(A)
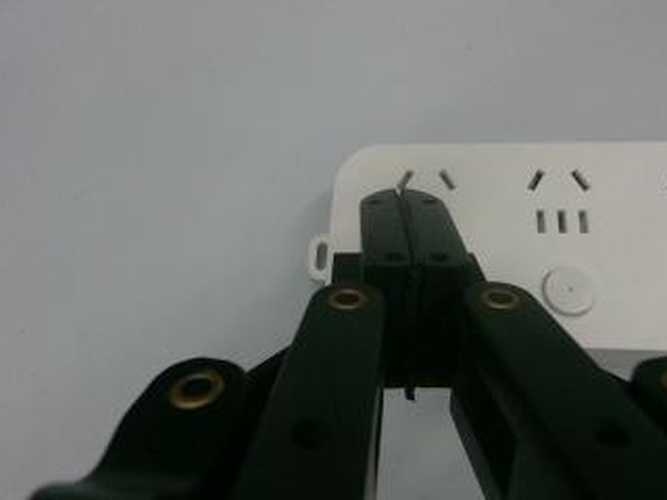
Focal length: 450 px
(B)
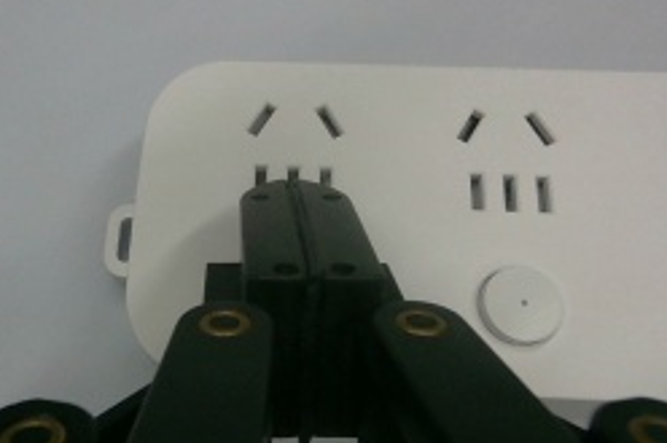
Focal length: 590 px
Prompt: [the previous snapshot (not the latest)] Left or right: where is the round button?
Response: right

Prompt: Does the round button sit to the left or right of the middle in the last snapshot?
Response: right

